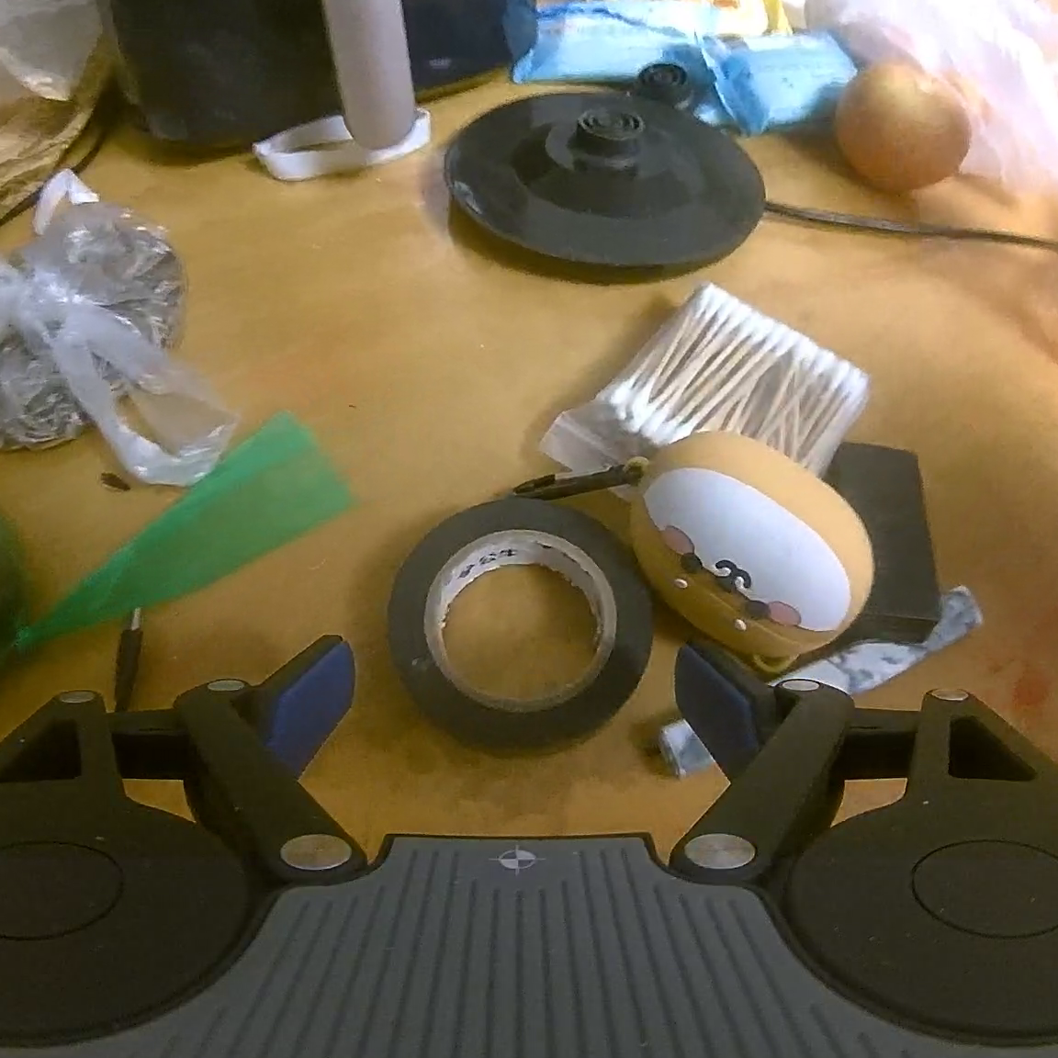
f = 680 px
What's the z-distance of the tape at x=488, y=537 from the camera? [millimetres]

195 millimetres

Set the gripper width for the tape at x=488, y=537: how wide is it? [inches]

2.8 inches

